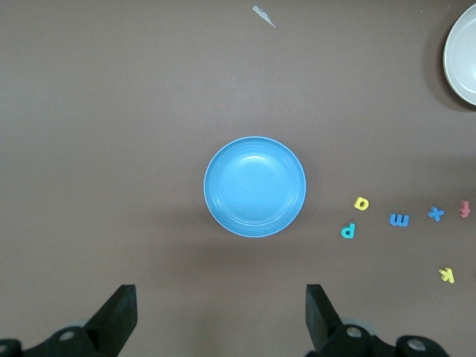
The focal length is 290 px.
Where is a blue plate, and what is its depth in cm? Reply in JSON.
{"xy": [255, 178], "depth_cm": 57.1}
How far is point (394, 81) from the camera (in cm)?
55.2
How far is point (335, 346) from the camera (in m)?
0.10
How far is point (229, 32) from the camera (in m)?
0.54
